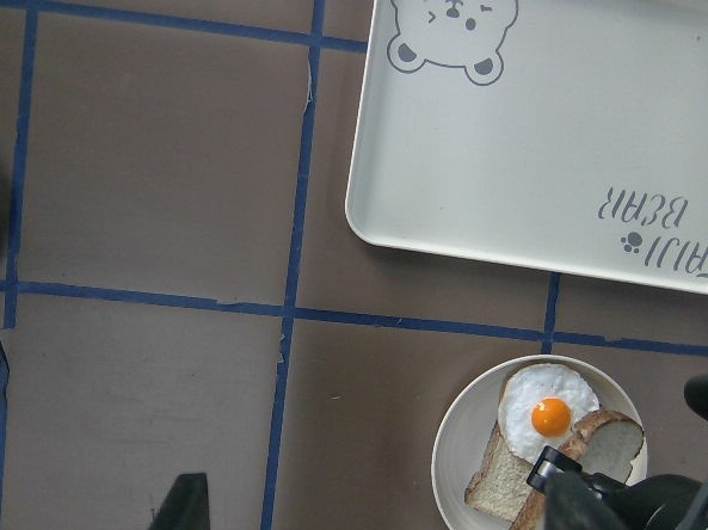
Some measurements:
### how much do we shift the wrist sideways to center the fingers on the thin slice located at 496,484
13.5 cm to the right.

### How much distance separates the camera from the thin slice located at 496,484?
49.9 cm.

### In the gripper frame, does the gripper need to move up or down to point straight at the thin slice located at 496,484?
Down.

